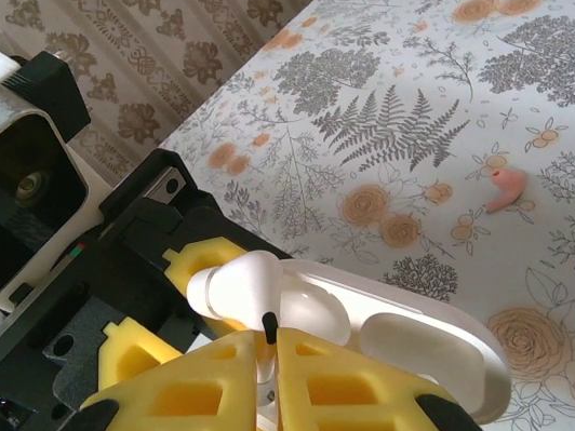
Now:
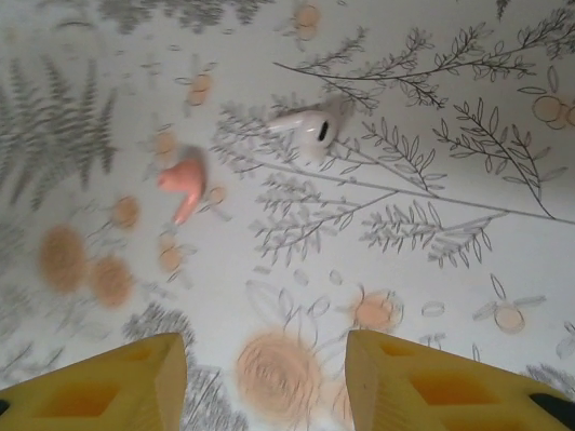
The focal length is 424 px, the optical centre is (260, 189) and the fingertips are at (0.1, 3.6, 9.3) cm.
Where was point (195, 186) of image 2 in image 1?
[511, 193]
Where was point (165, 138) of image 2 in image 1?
[498, 159]
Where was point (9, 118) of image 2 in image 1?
[370, 115]
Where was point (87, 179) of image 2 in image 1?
[415, 165]
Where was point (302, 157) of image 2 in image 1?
out of view
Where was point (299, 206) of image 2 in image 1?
out of view
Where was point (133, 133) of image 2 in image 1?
[471, 149]
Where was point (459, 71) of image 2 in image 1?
out of view
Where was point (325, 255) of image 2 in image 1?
out of view
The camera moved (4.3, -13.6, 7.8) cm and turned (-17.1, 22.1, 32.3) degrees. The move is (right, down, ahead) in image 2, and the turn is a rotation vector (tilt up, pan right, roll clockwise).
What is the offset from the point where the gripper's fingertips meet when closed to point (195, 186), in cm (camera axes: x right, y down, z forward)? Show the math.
Same point in image 1: (511, 193)
Lens distortion: small
Without the rotation = (511, 193) rotated by (17.1, -22.1, -32.3) degrees = (273, -11)
Parallax in y = -11 - 186 = -197 px
Pixels from centre = -11 - 189 = -200 px
Depth = (focal length * move down - pixels from centre * move ahead) / parallax = (424 * (-13.6) - (-200) * 7.8) / (-197) = (-5766.4 - (-1560)) / (-197) = -4206.4 / (-197) = 21.4 cm
Right of the camera = (x - centre x) * depth / focal length = (195 - 260) * 21.4 / 424 = -3.3 cm
Down from the camera = (y - centre y) * depth / focal length = (186 - 189) * 21.4 / 424 = -0.2 cm
Offset = (right, down, depth) - fingertips = (-3.3, -0.2, 21.4) - (0.1, 3.6, 9.3) = (-3.4, -3.8, 12.1) cm
If I closed now, would that point be between the fingertips? no
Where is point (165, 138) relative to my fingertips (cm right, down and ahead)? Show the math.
Same point in image 1: (498, 159)
Lens distortion: small
Without the rotation = (498, 159) rotated by (17.1, -22.1, -32.3) degrees = (249, -39)
Parallax in y = -39 - 138 = -177 px
Pixels from centre = -39 - 189 = -228 px
Depth = (focal length * move down - pixels from centre * move ahead) / parallax = (424 * (-13.6) - (-228) * 7.8) / (-177) = (-5766.4 - (-1778.4)) / (-177) = -3988 / (-177) = 22.5 cm
Right of the camera = (x - centre x) * depth / focal length = (165 - 260) * 22.5 / 424 = -5.0 cm
Down from the camera = (y - centre y) * depth / focal length = (138 - 189) * 22.5 / 424 = -2.7 cm
Offset = (right, down, depth) - fingertips = (-5.0, -2.7, 22.5) - (0.1, 3.6, 9.3) = (-5.1, -6.3, 13.2) cm
If I closed now, would that point be between the fingertips? no
